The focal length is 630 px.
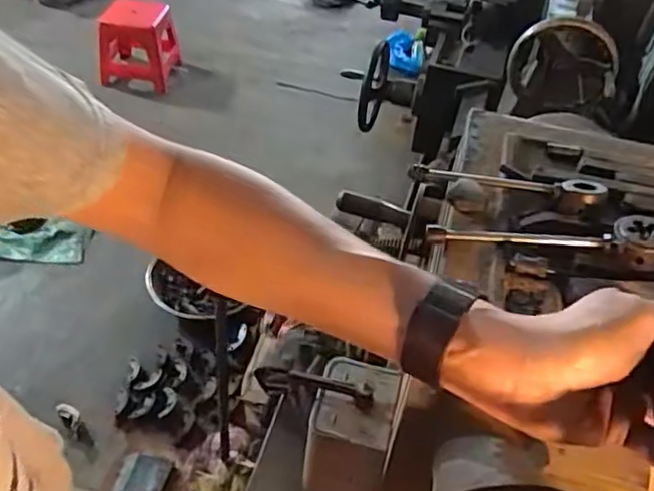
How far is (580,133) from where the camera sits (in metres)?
0.688

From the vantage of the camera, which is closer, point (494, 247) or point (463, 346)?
point (463, 346)

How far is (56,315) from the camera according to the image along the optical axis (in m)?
1.701

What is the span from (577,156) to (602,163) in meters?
0.024

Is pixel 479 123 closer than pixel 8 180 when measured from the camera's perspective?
No

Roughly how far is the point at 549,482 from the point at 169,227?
11.81 inches

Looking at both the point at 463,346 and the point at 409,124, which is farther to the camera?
the point at 409,124

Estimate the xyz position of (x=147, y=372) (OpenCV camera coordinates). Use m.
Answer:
(-0.459, 0.325, 1.623)

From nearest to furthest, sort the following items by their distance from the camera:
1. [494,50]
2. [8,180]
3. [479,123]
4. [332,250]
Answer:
[8,180] → [332,250] → [479,123] → [494,50]

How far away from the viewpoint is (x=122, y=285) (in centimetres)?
181.3

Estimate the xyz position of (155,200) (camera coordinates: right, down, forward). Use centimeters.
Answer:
(-9.7, -2.5, 36.0)

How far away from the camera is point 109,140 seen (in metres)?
0.328

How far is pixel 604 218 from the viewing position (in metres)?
0.544

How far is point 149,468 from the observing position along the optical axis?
57.60 inches

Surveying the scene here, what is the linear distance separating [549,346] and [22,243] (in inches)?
77.86

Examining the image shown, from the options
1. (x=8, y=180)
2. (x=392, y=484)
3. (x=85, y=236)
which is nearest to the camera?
(x=8, y=180)

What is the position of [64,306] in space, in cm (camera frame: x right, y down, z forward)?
(-71.6, 16.5, 173.0)

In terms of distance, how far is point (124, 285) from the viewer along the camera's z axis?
181.1 centimetres

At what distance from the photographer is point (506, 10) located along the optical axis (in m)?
1.329

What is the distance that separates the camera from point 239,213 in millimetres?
362

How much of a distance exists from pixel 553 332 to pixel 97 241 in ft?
6.210

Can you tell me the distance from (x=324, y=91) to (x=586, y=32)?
1.997 metres

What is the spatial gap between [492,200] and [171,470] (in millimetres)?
1170
